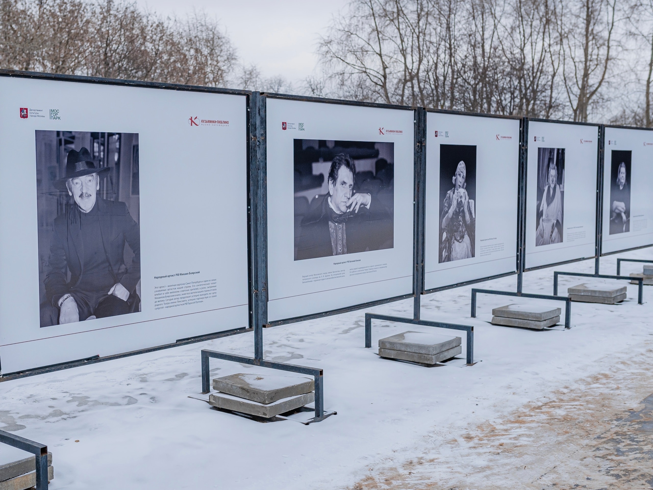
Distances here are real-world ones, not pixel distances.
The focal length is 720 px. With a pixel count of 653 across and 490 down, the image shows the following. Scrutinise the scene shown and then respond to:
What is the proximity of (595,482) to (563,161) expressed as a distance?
6051 millimetres

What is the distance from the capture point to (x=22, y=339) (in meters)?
4.34

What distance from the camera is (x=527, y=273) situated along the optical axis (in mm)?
14039

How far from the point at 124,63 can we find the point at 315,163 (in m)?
18.9

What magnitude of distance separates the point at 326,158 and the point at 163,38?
67.1 feet

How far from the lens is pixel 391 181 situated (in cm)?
686

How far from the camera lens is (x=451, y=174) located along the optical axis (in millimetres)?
7625

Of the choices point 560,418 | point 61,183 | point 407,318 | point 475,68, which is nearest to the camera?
point 61,183

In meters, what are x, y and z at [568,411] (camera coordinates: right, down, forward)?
(1.82, 1.25, 5.42)

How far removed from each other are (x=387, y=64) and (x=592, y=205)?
1604 centimetres

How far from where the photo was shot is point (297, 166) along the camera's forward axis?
19.5 ft

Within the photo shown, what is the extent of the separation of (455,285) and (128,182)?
13.4ft

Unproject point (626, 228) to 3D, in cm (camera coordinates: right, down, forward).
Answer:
(460, -25, 1108)

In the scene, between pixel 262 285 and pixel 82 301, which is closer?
pixel 82 301

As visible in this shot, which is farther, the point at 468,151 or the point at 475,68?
the point at 475,68

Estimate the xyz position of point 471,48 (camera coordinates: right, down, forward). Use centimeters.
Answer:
(490, -664, 2444)

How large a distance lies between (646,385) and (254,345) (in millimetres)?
3312

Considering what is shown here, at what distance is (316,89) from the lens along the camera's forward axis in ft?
80.9

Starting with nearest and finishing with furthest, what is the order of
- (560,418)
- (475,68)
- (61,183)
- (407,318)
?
1. (61,183)
2. (560,418)
3. (407,318)
4. (475,68)

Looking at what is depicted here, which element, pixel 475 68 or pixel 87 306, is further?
pixel 475 68

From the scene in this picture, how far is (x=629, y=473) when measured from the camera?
13.7 ft

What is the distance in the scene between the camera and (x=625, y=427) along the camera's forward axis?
5.02 meters

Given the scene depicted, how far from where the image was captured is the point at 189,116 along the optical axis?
5164mm
